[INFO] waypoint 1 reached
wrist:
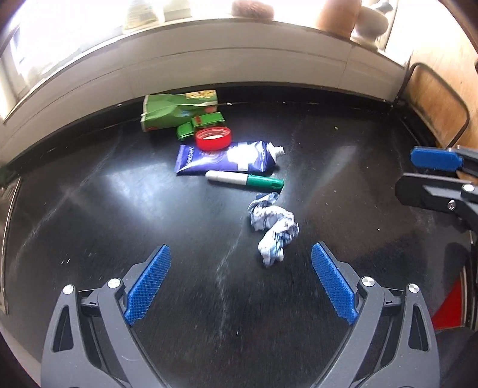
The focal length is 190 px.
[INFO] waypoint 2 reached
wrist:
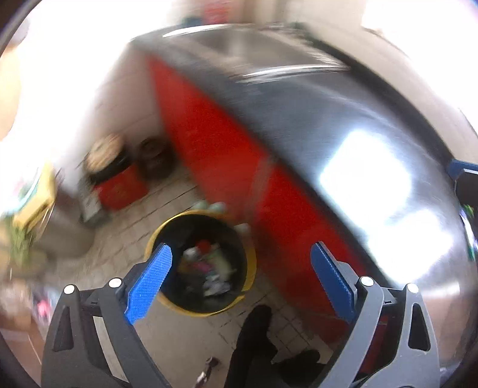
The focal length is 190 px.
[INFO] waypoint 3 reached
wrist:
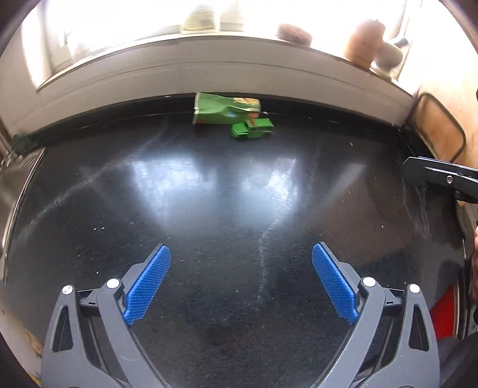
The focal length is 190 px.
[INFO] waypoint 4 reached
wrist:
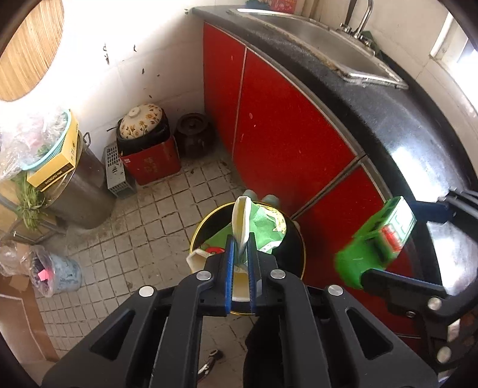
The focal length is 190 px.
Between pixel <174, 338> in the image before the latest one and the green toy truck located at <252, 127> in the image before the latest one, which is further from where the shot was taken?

The green toy truck located at <252, 127> in the image before the latest one.

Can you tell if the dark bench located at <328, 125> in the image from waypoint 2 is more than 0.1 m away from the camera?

Yes.

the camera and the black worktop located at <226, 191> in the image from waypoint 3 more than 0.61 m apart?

No.

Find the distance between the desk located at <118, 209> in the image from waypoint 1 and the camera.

Approx. 0.213 m.

